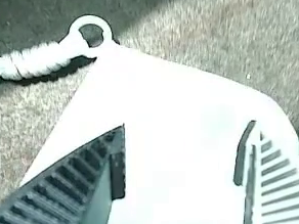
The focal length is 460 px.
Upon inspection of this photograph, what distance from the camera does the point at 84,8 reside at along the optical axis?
0.942 feet

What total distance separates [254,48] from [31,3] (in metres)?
0.142

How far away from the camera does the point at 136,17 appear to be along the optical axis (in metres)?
0.281

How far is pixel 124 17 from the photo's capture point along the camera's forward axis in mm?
283

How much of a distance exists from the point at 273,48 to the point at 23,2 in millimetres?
158

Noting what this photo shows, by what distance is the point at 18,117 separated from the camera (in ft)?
0.936

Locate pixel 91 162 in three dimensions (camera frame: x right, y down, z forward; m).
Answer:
(-0.015, 0.013, 0.122)

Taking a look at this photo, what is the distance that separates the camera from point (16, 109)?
0.939 ft

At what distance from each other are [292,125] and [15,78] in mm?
167

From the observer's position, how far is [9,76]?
28.6 centimetres

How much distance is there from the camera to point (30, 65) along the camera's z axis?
28.4 cm

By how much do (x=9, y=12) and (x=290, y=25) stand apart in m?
0.174

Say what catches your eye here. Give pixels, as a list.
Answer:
- pull cord (36,61)

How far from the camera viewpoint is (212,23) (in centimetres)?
27.4

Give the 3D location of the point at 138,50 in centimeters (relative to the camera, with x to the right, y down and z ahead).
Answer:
(-0.6, -3.7, 27.7)
